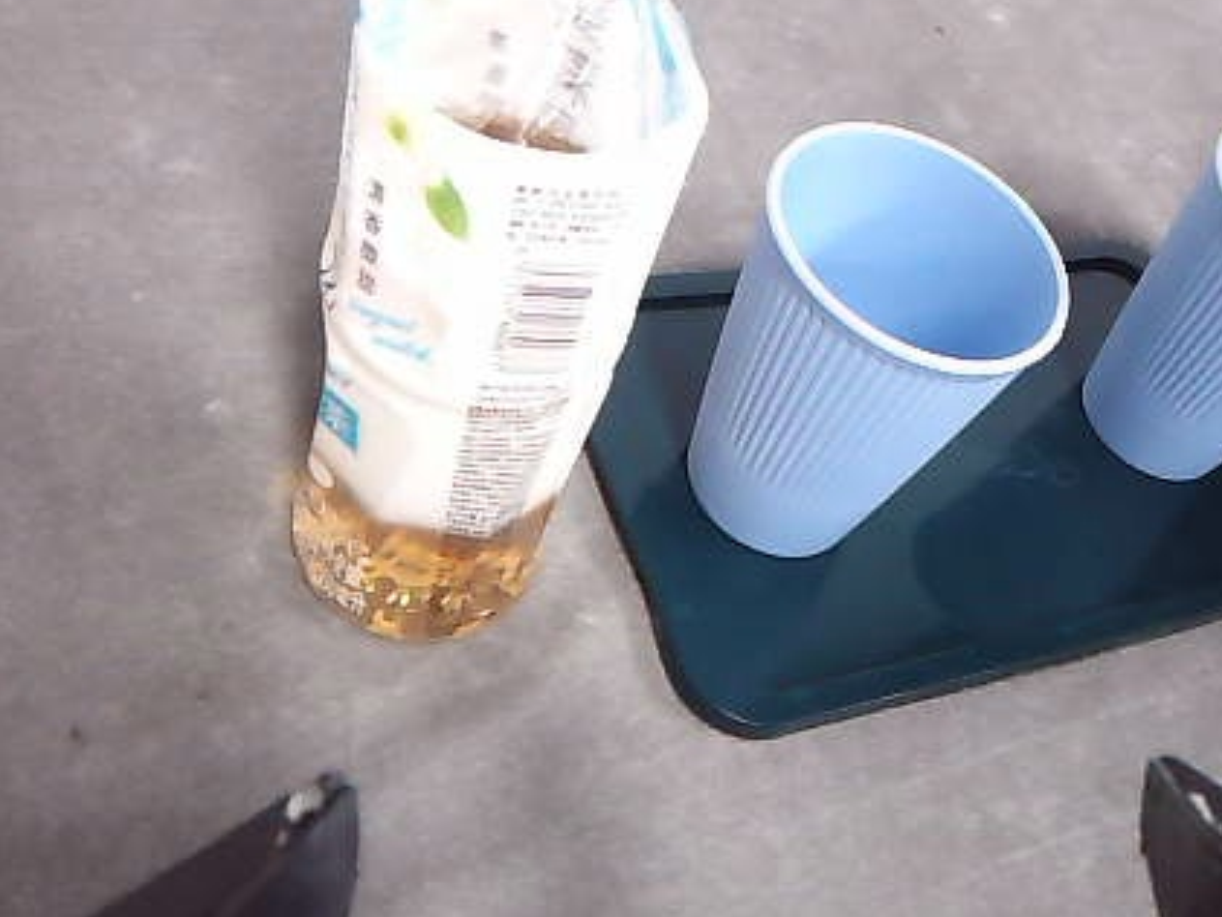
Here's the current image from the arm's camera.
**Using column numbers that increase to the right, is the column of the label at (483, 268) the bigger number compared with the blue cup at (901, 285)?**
No.

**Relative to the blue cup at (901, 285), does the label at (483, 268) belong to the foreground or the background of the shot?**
The foreground.

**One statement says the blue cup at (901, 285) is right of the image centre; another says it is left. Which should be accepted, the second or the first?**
The first.

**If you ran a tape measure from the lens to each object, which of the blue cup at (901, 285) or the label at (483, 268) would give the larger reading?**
The blue cup.

